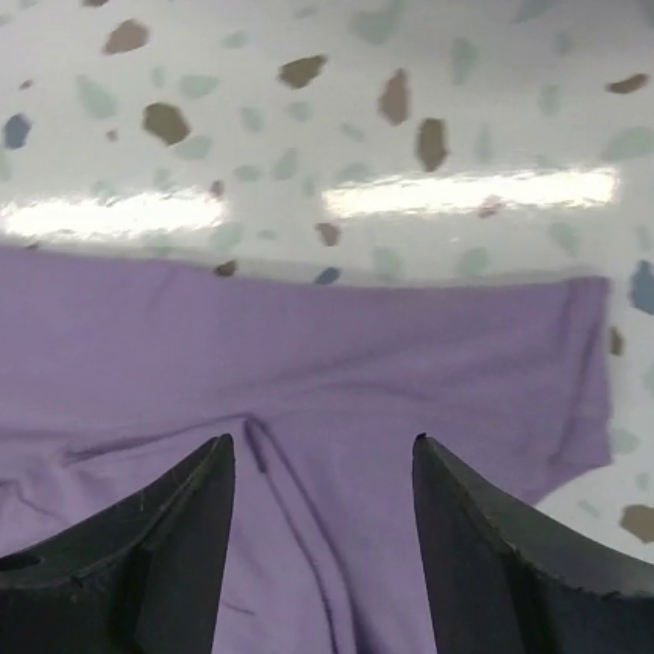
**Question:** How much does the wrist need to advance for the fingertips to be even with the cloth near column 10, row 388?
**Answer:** 0.10 metres.

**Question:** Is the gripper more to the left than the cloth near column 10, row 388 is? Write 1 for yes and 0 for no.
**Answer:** 0

